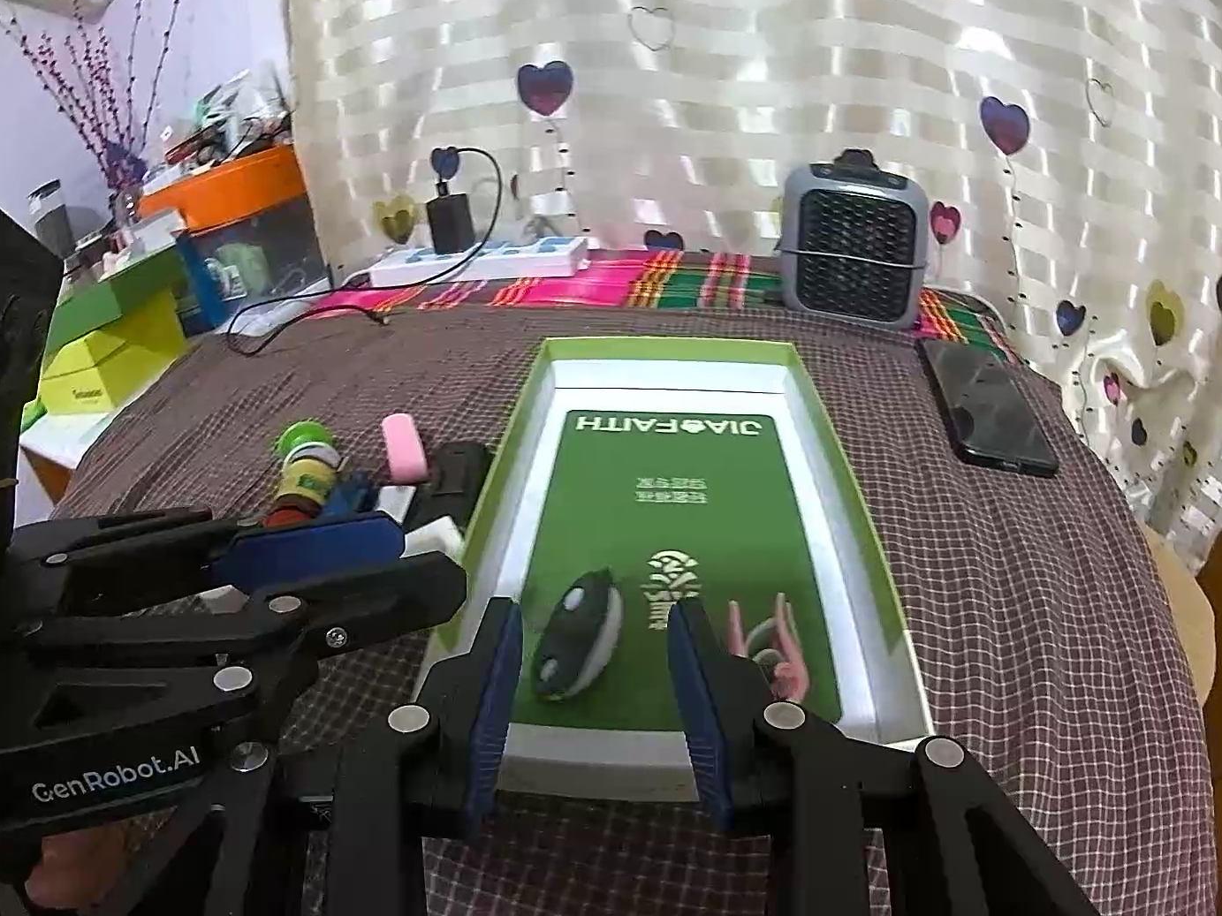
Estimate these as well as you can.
(1) Which side, right or left, should the arm veer to avoid clipping the green box at 858,503?
Solution: Left
(2) To help a person at the camera spot the black remote at 576,648, should I tell them it's left or right of the pink clip at 792,675?
Solution: Left
(3) In standard image pixel coordinates, would the check x(the black remote at 576,648) > x(the pink clip at 792,675) pass?
Solution: No
(4) Which way should the camera pan to push the green box at 858,503 out of the frame as quickly as possible: left or right?
Solution: Left
